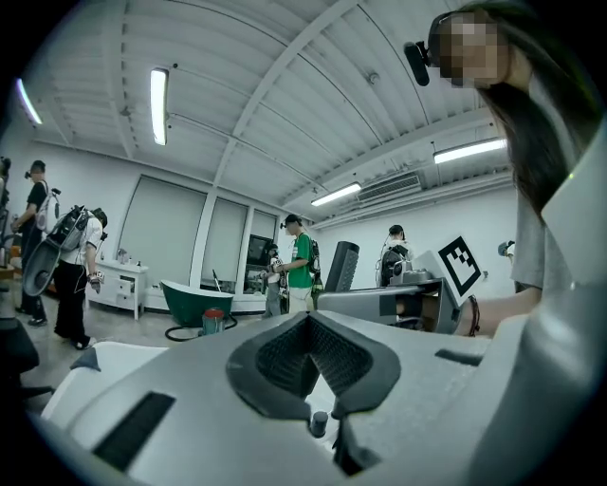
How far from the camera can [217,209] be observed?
2963mm

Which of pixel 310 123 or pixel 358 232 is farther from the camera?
pixel 358 232

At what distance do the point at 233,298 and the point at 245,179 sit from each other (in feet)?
8.56

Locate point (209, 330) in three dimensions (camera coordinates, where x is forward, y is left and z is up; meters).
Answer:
(1.465, 1.230, -1.154)

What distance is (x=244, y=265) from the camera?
318.3 centimetres

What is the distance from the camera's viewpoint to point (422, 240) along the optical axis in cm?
259.8

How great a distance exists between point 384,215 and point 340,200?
1.16 m

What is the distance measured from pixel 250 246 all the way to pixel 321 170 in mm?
2394

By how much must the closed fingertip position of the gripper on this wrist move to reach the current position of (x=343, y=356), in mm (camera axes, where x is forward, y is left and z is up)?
(-34, -17, -21)

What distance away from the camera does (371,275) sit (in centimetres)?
334.5

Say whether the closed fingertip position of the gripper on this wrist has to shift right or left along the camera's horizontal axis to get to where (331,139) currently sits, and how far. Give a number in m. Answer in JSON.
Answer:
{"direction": "right", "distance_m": 0.385}

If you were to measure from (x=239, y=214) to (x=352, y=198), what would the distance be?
2820 millimetres

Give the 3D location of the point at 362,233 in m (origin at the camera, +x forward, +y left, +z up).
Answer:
(3.678, -1.554, 0.222)

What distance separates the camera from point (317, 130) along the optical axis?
1.70 metres

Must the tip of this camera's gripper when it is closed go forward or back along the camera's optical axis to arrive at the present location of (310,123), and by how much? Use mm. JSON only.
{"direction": "forward", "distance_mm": 1497}

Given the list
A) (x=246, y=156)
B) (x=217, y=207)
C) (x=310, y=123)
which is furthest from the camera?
(x=217, y=207)

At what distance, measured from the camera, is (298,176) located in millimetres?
2732

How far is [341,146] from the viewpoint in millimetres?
1942

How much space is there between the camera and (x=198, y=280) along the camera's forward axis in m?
2.44

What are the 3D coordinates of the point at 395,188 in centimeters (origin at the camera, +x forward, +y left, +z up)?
(248.7, -182.1, 105.8)

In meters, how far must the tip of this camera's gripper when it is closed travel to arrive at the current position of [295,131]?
2.30

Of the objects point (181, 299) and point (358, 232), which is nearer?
point (181, 299)

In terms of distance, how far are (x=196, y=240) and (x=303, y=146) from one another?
8.828 ft

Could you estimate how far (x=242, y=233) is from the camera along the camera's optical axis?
3.30 meters

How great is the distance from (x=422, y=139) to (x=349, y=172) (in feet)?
4.04

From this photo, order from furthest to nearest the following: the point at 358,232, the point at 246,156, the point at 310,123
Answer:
the point at 358,232
the point at 246,156
the point at 310,123

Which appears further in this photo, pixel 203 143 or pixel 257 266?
pixel 257 266
